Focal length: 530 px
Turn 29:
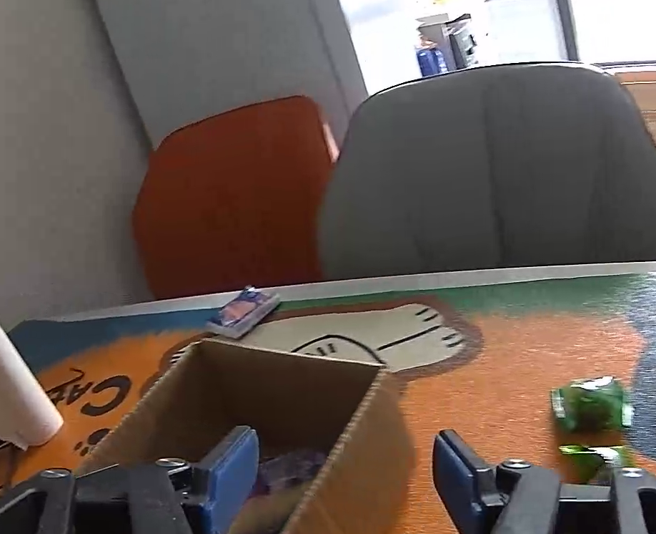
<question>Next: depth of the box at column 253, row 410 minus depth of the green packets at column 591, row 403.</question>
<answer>0.070 m</answer>
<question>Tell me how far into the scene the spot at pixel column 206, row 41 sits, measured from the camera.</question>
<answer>0.970 m</answer>
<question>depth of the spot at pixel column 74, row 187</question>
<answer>0.990 m</answer>
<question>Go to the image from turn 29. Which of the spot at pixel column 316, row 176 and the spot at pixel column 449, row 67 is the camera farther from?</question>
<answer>the spot at pixel column 449, row 67</answer>
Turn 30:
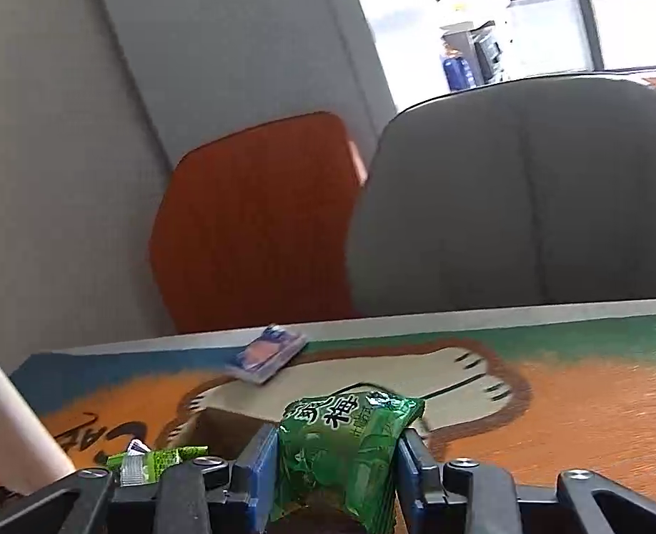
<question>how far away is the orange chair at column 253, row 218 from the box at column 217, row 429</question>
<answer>0.657 m</answer>
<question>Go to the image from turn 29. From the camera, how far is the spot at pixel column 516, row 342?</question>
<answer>0.419 m</answer>
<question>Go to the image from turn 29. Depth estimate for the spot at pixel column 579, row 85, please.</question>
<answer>0.591 m</answer>
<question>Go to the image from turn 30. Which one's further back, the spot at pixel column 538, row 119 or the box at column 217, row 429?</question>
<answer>the spot at pixel column 538, row 119</answer>
